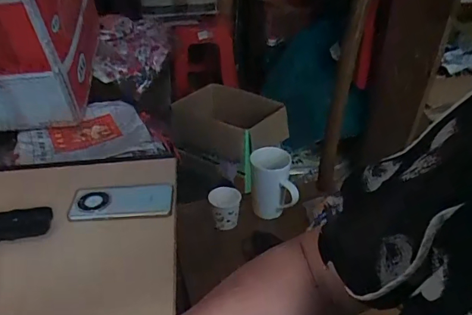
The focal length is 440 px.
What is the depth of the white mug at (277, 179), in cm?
95.5
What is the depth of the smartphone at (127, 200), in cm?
72.8
